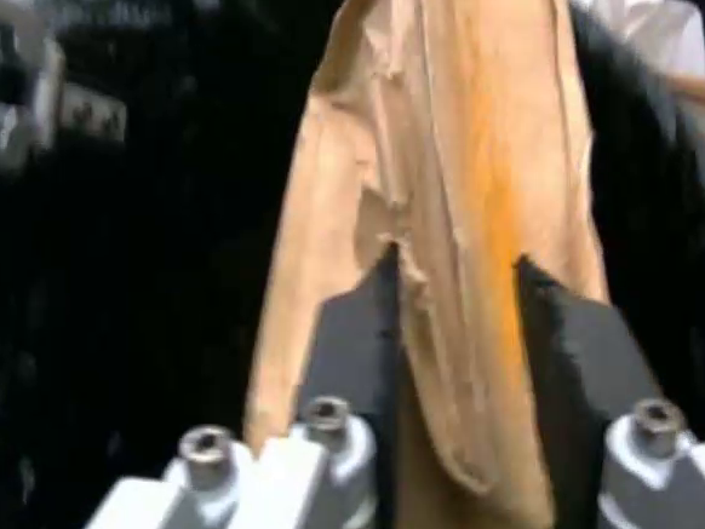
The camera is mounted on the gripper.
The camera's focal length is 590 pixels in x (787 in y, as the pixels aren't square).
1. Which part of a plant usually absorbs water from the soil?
The roots
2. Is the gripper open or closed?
The gripper is open, with a gap between its two fingers.
3. Is it the case that the paper near column 446, row 262 lies farther from the camera than the spot at pixel column 253, row 22?
No
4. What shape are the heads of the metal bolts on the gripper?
Round
5. how about the spot at pixel column 76, row 67, is it farther than 10 cm from the camera
Yes
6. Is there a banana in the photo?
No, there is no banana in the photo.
7. Is the spot at pixel column 139, row 50 at less than 13 cm from the camera?
No
